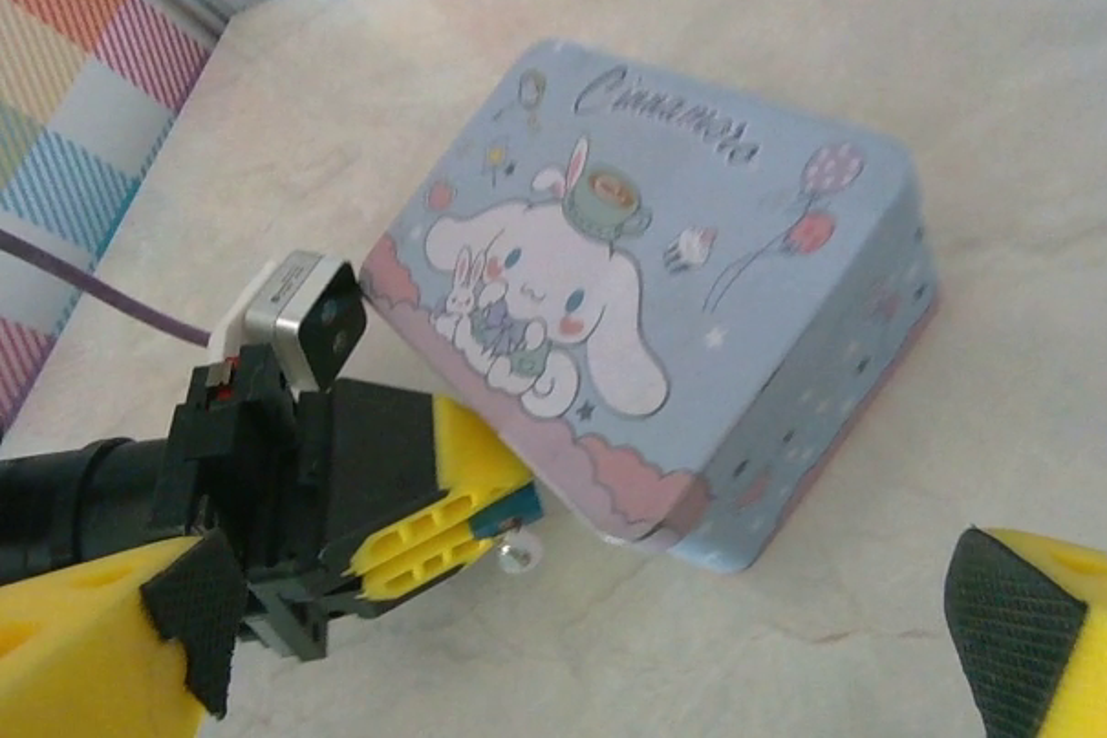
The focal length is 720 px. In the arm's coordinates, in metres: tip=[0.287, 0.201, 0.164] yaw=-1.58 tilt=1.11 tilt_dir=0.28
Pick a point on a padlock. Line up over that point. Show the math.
Padlock: pixel (505, 502)
Where the gripper would land: (853, 675)
Error right in the picture ~ -0.087 m
Error up in the picture ~ 0.050 m
Picture right, in the arm's axes = (cos(yaw), sin(yaw)) = (cos(-1.58), sin(-1.58)) = (-0.009, -1.000)
Picture up, in the arm's axes = (-sin(yaw), cos(yaw)) = (1.000, -0.009)
Move = error right * picture right + error up * picture up = -0.087 * (-0.009, -1.000) + 0.050 * (1.000, -0.009) = (0.051, 0.087) m
New position = tip + move = (0.287, 0.201) + (0.051, 0.087) = (0.338, 0.288) m
Length of the move = sqrt(0.051**2 + 0.087**2) = 0.101 m
Lined up before the move (within 0.02 m)? 0.101 >= 0.02, so no
